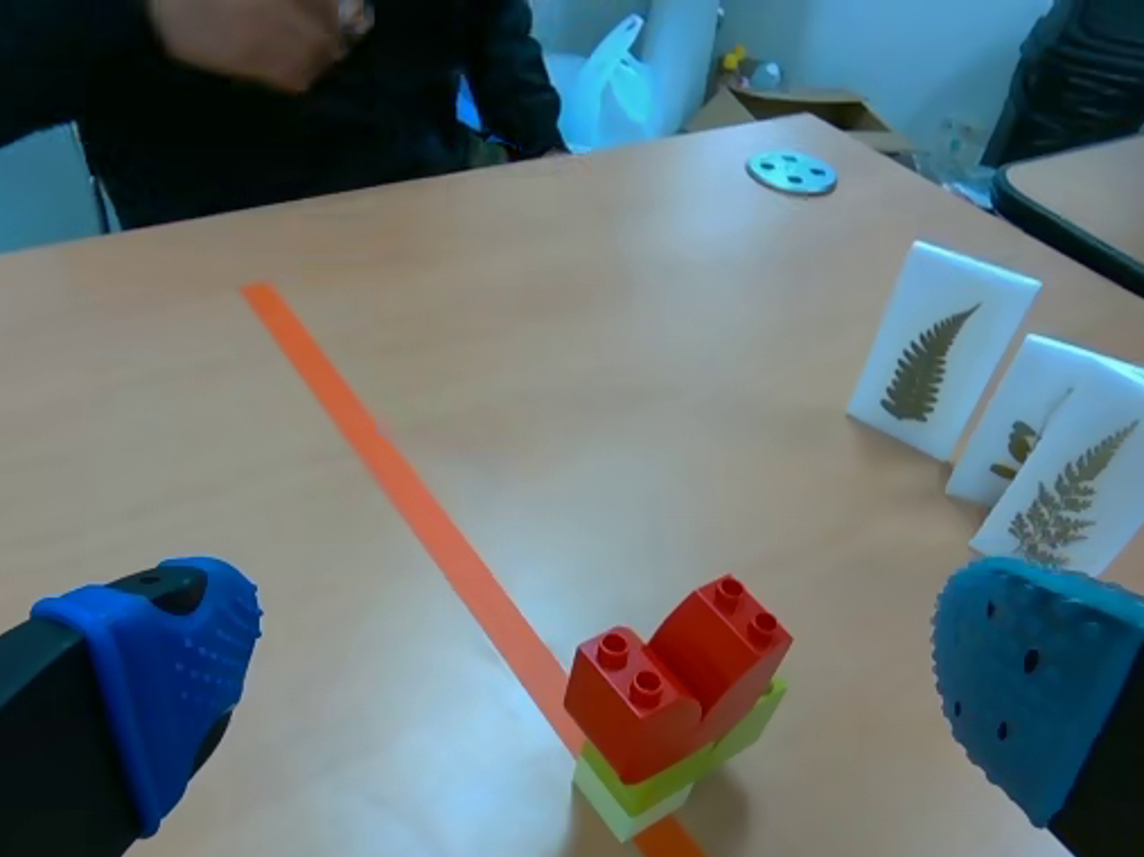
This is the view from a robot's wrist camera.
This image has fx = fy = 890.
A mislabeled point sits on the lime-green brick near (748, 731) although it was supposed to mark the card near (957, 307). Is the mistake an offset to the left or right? left
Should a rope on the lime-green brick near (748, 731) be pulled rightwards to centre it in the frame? no
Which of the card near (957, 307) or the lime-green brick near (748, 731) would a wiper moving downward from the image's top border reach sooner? the card
